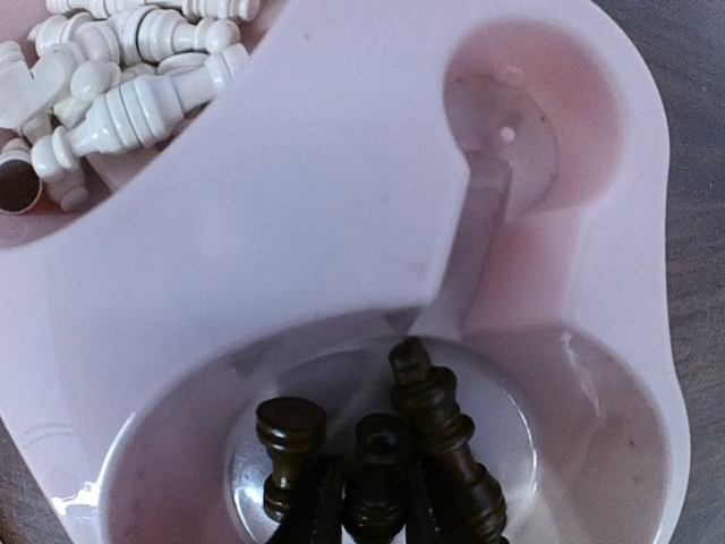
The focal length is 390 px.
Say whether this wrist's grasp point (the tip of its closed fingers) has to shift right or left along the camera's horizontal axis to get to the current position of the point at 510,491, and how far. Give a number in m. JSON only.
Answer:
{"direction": "right", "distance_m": 0.041}

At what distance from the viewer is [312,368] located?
0.092 m

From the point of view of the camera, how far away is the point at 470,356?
9.1cm

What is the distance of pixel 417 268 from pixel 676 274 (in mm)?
123

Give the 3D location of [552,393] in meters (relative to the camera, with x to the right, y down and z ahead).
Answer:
(0.044, 0.030, 0.081)

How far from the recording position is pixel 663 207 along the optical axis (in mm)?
55

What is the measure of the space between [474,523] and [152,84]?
0.127 m

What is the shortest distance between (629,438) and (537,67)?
79 millimetres

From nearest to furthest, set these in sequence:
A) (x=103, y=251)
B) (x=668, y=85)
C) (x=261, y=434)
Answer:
(x=103, y=251), (x=261, y=434), (x=668, y=85)

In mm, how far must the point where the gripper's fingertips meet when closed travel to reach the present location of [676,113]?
169

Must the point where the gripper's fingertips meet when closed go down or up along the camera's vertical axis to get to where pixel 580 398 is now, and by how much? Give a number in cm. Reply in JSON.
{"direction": "up", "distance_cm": 2.6}

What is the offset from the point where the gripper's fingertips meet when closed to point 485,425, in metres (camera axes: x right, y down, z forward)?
(0.030, -0.013, 0.001)

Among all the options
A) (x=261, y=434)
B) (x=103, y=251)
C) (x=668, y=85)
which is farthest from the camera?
(x=668, y=85)

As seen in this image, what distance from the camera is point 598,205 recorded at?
0.054 meters

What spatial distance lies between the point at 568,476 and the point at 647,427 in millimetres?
36

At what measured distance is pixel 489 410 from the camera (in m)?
0.093

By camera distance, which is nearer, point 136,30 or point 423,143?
point 423,143

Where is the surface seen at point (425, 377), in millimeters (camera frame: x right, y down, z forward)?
(13, 24, 82)

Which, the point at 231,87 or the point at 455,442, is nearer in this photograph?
the point at 231,87

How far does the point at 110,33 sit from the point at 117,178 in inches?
1.63

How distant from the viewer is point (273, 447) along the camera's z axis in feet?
0.247

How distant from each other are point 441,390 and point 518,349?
19 millimetres

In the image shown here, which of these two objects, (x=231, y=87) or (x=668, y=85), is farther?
(x=668, y=85)

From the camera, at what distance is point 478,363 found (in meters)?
0.091

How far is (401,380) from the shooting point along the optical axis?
0.269 feet

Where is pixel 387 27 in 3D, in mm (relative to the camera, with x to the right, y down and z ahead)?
(3, -36, 50)

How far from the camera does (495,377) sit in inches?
3.60
